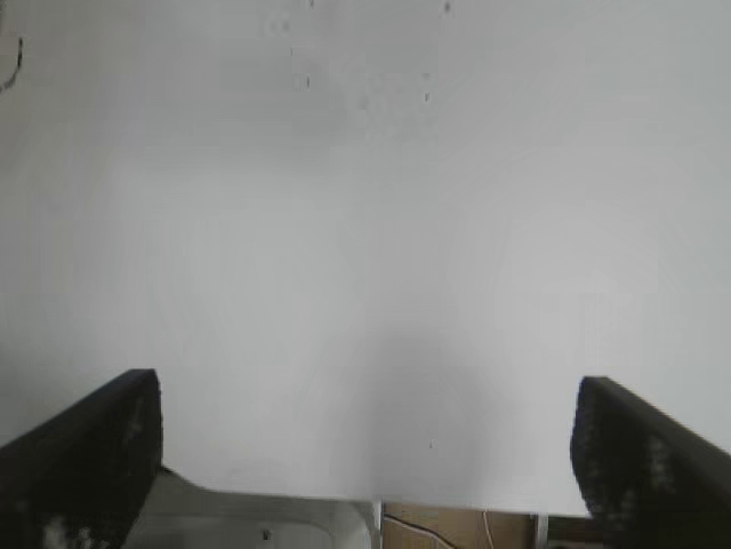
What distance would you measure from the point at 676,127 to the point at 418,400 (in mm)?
207

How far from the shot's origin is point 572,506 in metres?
0.351

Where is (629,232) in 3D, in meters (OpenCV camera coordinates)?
(0.143, -0.016, 0.325)

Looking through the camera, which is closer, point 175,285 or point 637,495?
point 637,495

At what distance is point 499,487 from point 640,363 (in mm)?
110

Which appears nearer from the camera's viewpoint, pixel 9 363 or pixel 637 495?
pixel 637 495

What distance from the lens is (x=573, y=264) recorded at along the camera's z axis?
0.330m

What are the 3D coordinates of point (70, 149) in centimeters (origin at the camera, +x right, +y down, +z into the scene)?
(-17.2, -6.5, 34.0)

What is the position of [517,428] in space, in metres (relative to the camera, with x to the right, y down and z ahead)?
(0.087, 0.098, 0.346)

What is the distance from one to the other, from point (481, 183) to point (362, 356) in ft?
0.398

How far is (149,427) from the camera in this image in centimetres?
11.4

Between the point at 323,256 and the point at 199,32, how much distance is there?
14.1cm

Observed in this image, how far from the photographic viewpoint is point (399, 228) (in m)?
0.334

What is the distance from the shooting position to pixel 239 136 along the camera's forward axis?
0.332 meters

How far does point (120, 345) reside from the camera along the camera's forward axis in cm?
35.5

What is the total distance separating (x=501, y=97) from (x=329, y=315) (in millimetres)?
155

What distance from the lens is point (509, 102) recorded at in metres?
0.318

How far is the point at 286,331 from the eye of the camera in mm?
347

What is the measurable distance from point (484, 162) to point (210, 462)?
0.243 metres

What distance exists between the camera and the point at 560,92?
0.316 meters

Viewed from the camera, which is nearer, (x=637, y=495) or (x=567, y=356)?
(x=637, y=495)
